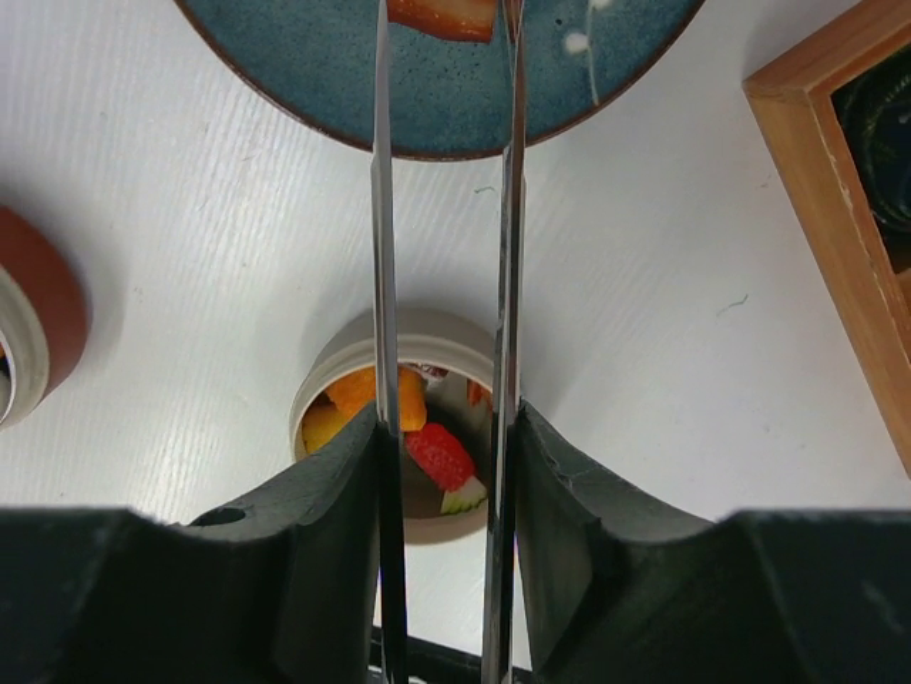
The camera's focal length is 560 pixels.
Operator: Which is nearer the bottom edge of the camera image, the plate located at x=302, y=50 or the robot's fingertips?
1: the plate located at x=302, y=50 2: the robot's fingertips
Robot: 2: the robot's fingertips
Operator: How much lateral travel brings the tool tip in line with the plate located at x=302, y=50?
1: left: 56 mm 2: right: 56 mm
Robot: 1: left: 56 mm
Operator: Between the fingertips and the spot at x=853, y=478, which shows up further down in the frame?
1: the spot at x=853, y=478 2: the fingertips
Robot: 1: the spot at x=853, y=478
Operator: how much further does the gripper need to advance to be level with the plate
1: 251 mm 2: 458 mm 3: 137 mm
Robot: 3: 137 mm
